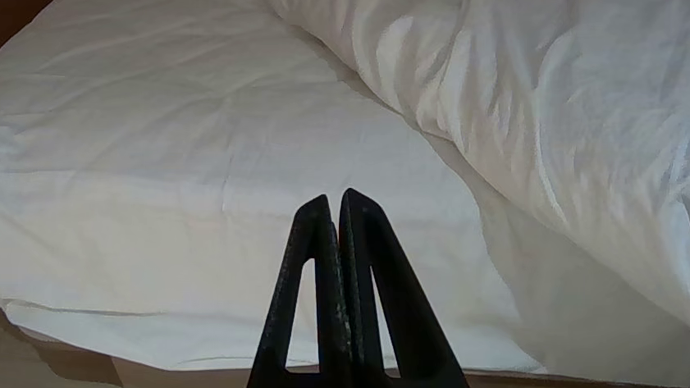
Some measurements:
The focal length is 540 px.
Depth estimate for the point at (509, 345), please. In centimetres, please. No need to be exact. About 63 cm.
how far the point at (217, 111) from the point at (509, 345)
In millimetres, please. About 432 mm.
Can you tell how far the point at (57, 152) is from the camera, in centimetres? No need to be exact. About 55 cm.
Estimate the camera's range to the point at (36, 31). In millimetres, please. About 729 mm.
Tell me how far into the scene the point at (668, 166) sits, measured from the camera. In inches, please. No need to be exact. About 15 in.
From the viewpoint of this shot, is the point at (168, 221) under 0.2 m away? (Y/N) N.
